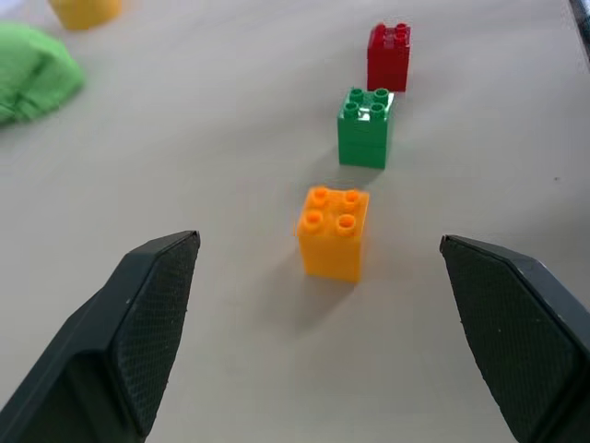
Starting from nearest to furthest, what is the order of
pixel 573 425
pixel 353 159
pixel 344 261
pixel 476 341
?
pixel 573 425, pixel 476 341, pixel 344 261, pixel 353 159

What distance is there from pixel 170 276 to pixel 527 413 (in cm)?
7.5

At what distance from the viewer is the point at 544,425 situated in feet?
0.208

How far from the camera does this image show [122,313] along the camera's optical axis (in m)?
0.061

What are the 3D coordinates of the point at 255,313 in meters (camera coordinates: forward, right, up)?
(0.197, -0.021, -0.049)

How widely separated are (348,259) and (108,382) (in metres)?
0.137

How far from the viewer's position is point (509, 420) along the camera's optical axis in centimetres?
7.1

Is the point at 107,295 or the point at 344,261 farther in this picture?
the point at 344,261

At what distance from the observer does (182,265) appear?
8.8cm

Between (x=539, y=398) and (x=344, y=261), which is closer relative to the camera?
(x=539, y=398)

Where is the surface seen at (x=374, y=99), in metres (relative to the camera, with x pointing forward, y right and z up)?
(0.231, 0.051, 0.079)

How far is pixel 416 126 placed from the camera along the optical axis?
0.266 m

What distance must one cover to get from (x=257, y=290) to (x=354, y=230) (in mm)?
70

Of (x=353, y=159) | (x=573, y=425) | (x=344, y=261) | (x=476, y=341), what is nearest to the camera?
(x=573, y=425)

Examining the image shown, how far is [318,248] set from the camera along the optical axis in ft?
0.601

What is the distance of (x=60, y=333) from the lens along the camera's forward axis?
60 mm

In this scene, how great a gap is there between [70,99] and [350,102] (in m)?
0.343

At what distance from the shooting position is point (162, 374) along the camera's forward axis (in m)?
0.074

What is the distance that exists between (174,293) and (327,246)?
0.351 ft

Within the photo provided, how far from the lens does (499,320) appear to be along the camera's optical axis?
0.075 meters

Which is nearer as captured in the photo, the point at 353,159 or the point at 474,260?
the point at 474,260

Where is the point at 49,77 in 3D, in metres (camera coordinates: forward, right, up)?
(0.364, -0.249, 0.147)

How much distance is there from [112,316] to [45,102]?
1.312 ft
